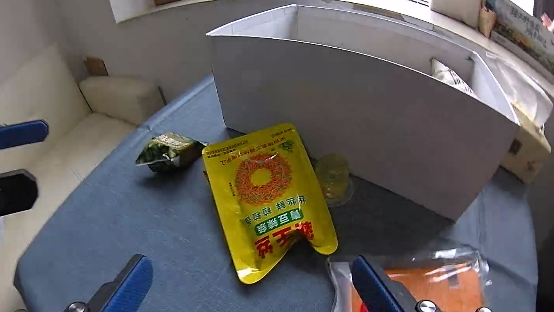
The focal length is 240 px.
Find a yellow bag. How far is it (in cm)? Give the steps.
Position in the image: (274, 198)
Opposite edges: (219, 218), (321, 186)
Apparent size = sqrt((321 - 219)^2 + (218 - 186)^2) = 107 px
Actual size ≈ 8.3 cm
Depth = focal length * actual size / apparent size = 240 * 8.3 / 107 = 18.6 cm
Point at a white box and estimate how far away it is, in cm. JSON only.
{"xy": [364, 120], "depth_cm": 17.0}
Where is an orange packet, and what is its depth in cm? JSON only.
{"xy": [438, 293], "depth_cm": 12.2}
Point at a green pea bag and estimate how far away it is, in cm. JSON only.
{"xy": [168, 151], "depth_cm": 22.3}
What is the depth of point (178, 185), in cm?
23.7
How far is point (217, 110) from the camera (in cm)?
31.6
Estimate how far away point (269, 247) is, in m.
0.16
